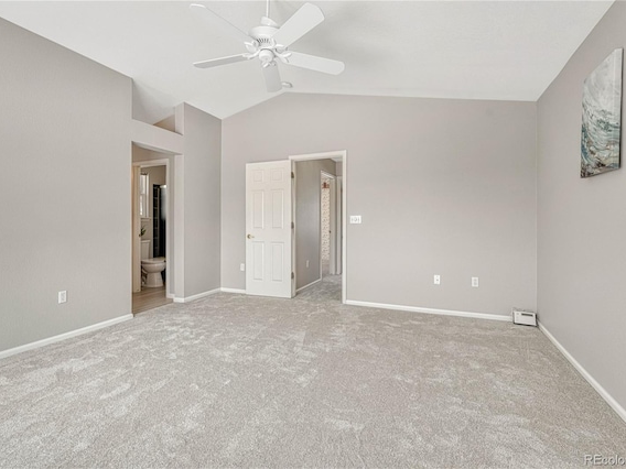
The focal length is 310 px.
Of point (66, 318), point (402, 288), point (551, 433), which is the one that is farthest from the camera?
point (402, 288)

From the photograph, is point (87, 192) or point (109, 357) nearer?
point (109, 357)

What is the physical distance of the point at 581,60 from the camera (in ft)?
8.05

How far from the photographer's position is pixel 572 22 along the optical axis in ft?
7.38

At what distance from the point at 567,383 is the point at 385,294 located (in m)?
2.14

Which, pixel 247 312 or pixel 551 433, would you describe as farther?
pixel 247 312

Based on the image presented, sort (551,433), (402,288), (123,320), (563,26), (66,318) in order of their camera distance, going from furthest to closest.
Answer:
(402,288) → (123,320) → (66,318) → (563,26) → (551,433)

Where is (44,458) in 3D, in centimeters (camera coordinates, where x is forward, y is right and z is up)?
(141, -125, -104)

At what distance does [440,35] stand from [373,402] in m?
2.83

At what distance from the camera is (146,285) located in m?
5.44

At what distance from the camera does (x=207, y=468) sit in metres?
1.38

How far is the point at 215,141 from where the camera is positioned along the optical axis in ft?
16.3

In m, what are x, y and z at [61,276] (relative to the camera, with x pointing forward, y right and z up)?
(2.89, -2.38, -0.40)

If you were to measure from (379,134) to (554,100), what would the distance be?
182 centimetres

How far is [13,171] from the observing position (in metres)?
2.51

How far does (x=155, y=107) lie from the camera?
4205 millimetres

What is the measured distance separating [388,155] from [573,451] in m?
3.35

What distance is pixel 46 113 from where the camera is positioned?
108 inches

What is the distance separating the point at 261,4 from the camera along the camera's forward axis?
8.35 ft

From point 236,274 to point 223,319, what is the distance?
1.52 meters

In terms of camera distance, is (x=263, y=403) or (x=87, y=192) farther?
(x=87, y=192)

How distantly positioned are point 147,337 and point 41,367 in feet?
2.65

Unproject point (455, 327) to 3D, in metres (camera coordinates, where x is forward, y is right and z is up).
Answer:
(3.43, 1.53, -1.00)
